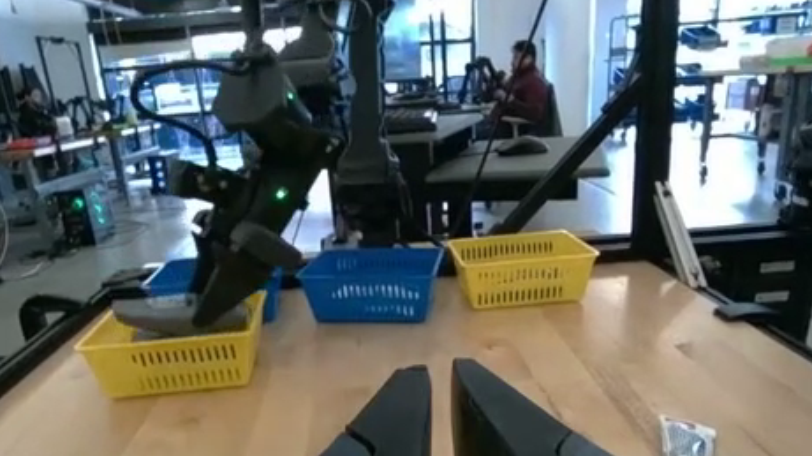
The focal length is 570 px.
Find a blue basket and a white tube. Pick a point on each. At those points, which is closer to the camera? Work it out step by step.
Blue basket: pixel (367, 284), depth ≈ 61.3 cm
White tube: pixel (687, 437), depth ≈ 37.7 cm
Comparison: 37.7 < 61.3
Closer: white tube
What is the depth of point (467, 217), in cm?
112.1
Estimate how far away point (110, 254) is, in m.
3.605
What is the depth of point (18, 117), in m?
3.616
